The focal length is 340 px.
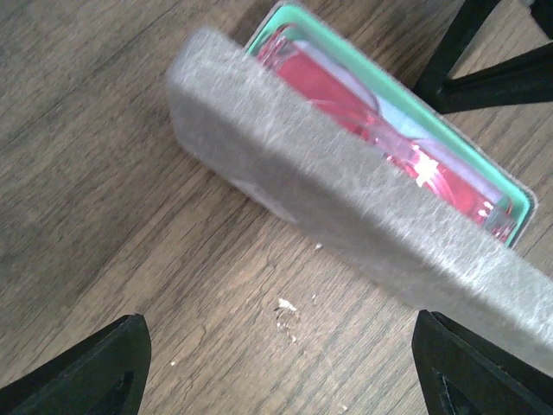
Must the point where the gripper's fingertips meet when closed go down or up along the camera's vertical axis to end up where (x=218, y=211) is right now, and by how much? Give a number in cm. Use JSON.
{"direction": "up", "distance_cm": 3.4}

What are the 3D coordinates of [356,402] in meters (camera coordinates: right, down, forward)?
(0.040, 0.101, 0.177)

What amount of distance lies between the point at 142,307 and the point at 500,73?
191 millimetres

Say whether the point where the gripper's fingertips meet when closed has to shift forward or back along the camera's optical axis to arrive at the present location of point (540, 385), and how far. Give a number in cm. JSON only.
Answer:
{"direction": "back", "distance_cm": 4.0}

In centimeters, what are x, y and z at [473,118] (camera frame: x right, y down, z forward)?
(10.5, -5.0, 18.2)

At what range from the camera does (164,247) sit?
0.16m

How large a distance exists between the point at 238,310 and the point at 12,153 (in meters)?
0.12

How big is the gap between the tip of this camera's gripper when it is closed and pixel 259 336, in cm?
7.9

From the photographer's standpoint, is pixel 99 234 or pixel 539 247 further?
pixel 539 247

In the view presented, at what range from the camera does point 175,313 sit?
162 mm

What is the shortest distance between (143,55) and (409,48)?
0.13 m

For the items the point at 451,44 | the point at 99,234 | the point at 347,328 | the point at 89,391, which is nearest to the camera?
the point at 89,391

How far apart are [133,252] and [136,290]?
18mm

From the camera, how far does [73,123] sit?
0.15 metres

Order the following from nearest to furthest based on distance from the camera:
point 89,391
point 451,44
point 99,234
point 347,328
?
1. point 89,391
2. point 451,44
3. point 99,234
4. point 347,328

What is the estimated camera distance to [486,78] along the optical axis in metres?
0.15

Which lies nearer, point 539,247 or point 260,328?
point 260,328

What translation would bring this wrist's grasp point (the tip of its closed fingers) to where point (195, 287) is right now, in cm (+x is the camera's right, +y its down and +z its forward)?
(-4.1, 0.2, 6.8)

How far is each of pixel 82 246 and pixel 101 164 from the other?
0.04 meters

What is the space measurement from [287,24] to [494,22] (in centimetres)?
11.9

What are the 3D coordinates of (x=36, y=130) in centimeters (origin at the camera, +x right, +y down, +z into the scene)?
(-10.9, -3.6, 15.0)

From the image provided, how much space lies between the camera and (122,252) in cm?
15.7

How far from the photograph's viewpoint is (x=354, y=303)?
17.5cm

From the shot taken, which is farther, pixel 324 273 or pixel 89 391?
pixel 324 273

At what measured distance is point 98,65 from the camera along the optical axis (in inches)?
6.01

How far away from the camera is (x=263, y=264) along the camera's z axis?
16.7 cm

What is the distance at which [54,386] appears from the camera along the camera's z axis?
58mm
